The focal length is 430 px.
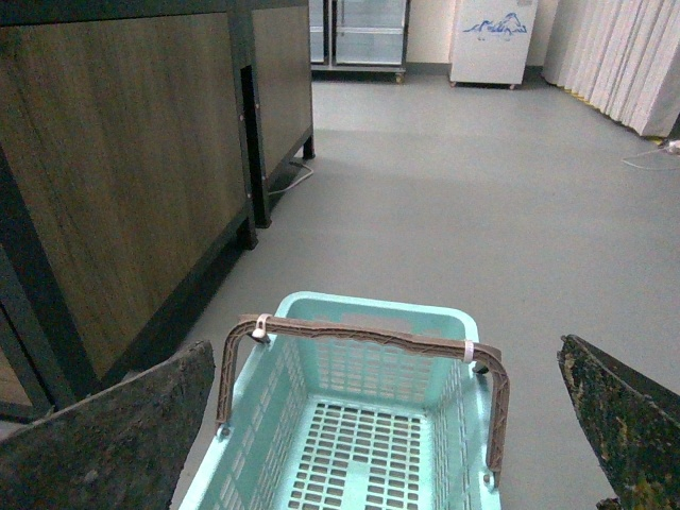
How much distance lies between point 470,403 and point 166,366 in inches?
18.40

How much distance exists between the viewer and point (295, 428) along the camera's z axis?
642 millimetres

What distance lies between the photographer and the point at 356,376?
68.0 centimetres

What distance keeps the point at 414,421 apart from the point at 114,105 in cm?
64.5

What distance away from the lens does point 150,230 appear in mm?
685

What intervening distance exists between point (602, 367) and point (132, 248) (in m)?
0.667

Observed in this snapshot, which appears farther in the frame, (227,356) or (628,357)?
(628,357)

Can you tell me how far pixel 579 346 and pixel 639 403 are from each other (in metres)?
0.018

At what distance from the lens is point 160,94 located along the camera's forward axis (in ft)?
2.254

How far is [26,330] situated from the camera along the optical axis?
1.628 feet

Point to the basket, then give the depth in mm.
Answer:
(361, 445), 641 mm

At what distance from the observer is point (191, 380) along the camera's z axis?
0.094 metres

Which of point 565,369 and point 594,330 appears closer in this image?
point 565,369

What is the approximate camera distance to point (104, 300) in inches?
23.11

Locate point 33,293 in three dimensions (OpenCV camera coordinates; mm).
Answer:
(-345, 38, 474)

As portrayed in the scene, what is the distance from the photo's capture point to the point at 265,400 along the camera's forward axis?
532mm

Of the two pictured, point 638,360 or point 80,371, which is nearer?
point 80,371

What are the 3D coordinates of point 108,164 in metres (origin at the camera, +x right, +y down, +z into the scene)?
(-0.316, -0.131, 0.577)
